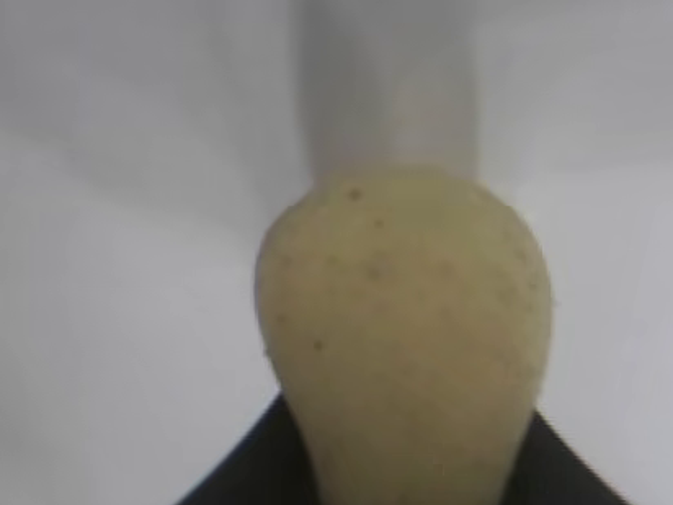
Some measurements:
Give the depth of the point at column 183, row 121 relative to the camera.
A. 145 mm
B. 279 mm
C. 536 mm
A. 145 mm
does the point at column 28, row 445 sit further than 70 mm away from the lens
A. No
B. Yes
B. Yes
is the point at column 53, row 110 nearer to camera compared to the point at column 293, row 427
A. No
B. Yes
A. No
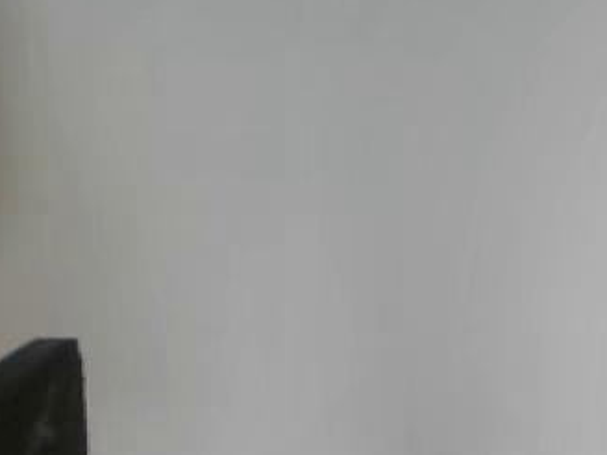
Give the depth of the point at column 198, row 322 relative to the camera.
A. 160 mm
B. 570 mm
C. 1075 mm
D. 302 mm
D. 302 mm
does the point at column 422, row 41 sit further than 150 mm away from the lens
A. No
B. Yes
B. Yes
